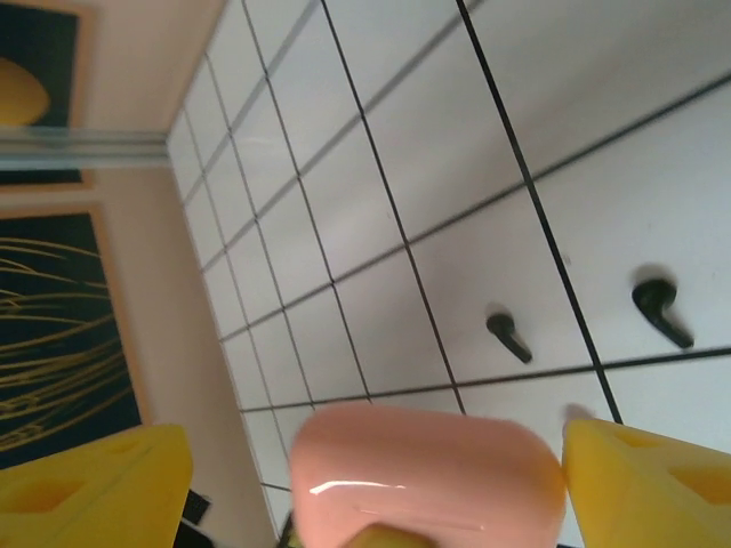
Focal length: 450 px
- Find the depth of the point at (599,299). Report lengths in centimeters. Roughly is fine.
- around 22 cm
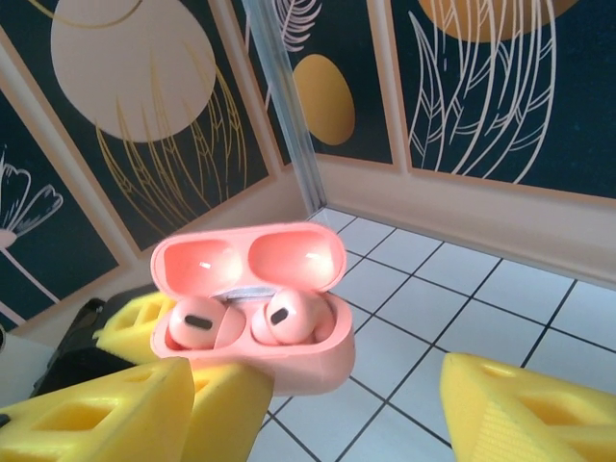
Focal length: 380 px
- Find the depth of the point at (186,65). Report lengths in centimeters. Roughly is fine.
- around 66 cm
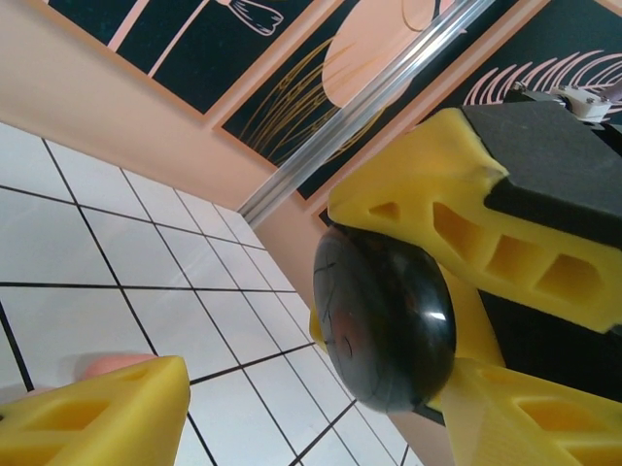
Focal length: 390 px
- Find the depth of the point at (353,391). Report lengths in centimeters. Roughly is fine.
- around 10 cm
